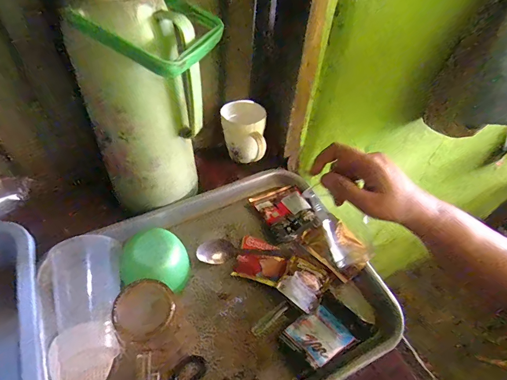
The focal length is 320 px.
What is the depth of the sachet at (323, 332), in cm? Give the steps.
Edges: (299, 317), (335, 355)
Actual size ≈ 6.8 cm
Size in the image = √((335 − 299)² + (355 − 317)²) = 52 px
Depth = focal length × actual size ÷ size in the image = 320 × 6.8 ÷ 52 = 41.8 cm
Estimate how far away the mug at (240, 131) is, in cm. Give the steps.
Edges: (243, 99), (243, 163)
Actual size ≈ 12.0 cm
Size in the image = 163 − 99 = 64 px
Depth = focal length × actual size ÷ size in the image = 320 × 12.0 ÷ 64 = 60.0 cm
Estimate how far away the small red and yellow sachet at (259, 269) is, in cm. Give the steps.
Edges: (235, 261), (283, 274)
Actual size ≈ 7.4 cm
Size in the image = √((283 − 235)² + (274 − 261)²) = 50 px
Depth = focal length × actual size ÷ size in the image = 320 × 7.4 ÷ 50 = 47.4 cm
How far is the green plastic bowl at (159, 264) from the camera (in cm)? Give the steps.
Edges: (119, 261), (190, 261)
Actual size ≈ 9.6 cm
Size in the image = 190 − 119 = 71 px
Depth = focal length × actual size ÷ size in the image = 320 × 9.6 ÷ 71 = 43.3 cm
